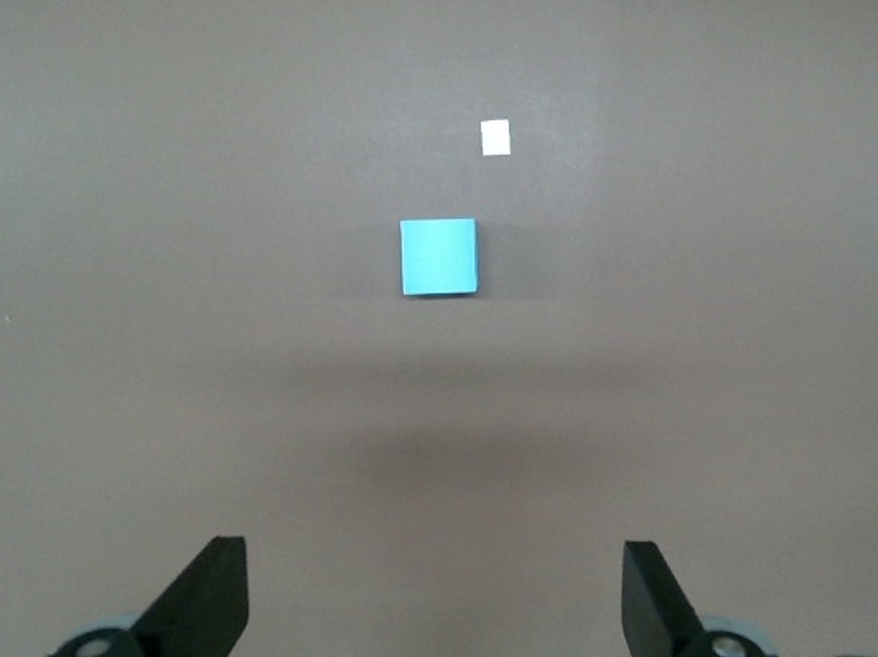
<question>Say how the jaws should travel, in their own frame, to arrive at the blue block at (437, 256). [inches] Leave out the unit. Use signs: + is right and up and forward.</question>
<answer>(-0.9, +3.0, +14.6)</answer>
